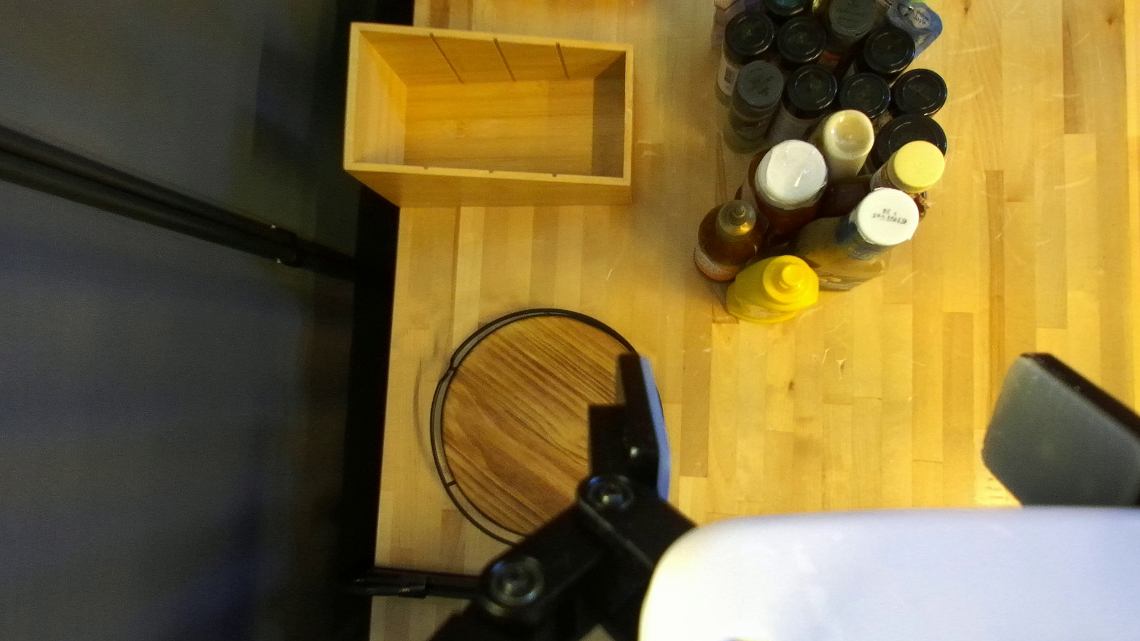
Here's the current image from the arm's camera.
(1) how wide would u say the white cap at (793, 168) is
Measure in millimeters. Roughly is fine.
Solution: 58mm.
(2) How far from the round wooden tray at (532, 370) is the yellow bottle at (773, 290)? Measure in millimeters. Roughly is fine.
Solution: 260mm.
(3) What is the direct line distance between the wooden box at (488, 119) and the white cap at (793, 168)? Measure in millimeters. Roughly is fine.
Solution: 350mm.
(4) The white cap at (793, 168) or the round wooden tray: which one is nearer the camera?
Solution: The white cap.
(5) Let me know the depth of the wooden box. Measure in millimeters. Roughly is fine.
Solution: 701mm.
